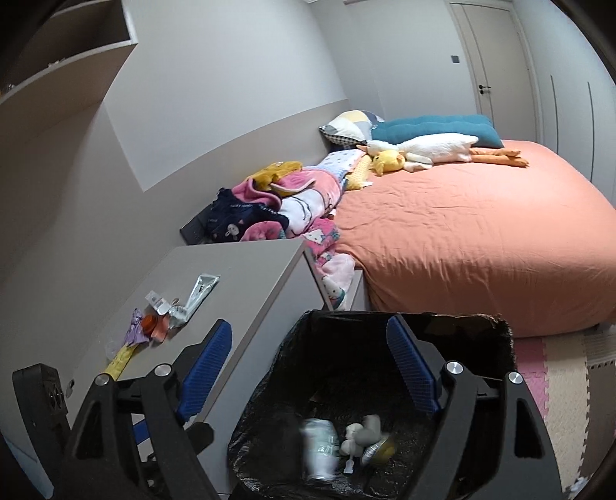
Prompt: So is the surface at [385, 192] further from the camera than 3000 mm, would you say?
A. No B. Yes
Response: A

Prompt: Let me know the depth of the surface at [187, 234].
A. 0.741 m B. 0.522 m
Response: A

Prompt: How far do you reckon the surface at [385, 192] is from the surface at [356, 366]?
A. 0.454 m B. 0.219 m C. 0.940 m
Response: C

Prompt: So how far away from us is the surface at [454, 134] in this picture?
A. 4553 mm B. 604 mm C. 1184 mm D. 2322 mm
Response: C

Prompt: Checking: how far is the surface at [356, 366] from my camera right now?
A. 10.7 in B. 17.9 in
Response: B

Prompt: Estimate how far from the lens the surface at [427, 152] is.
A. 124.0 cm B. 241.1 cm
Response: A

